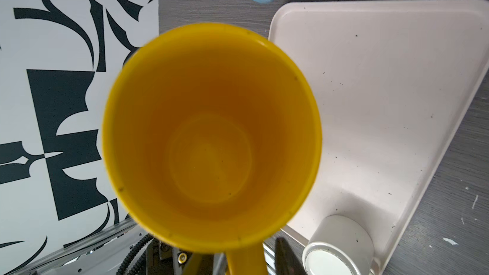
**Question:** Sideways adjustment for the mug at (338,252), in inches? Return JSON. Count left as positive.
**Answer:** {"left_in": -5.1}

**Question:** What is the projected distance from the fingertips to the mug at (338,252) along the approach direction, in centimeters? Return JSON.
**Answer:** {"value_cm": 10.6}

